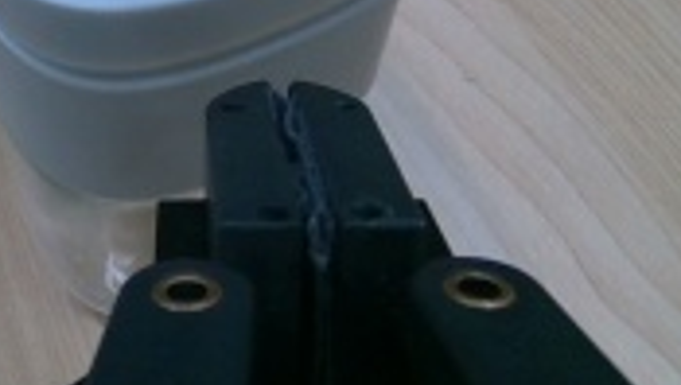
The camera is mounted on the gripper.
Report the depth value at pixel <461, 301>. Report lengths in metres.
Approximately 0.075 m.
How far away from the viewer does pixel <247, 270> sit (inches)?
Approximately 3.2 in.
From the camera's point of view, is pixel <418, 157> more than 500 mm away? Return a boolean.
False
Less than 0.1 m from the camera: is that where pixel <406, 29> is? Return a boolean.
False
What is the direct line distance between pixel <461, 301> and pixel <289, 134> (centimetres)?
Approximately 3.4 cm.
